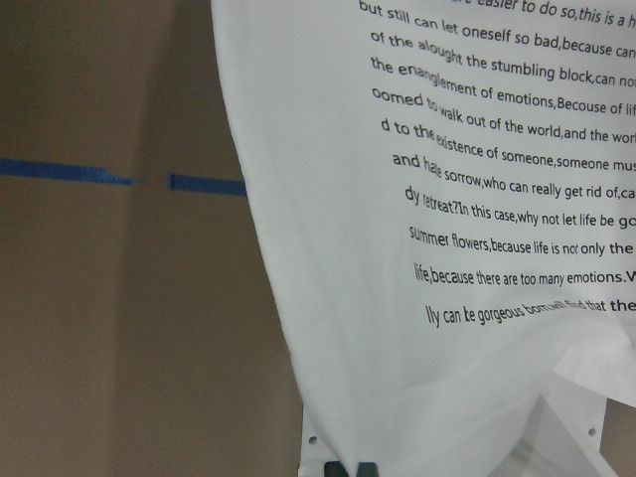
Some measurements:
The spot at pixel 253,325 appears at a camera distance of 322 millimeters.
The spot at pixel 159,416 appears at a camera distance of 317 millimeters.
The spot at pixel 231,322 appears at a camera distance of 320 millimeters.
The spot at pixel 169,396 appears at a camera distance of 317 millimeters.
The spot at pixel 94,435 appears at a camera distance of 311 millimeters.
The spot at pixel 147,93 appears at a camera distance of 301 millimeters.
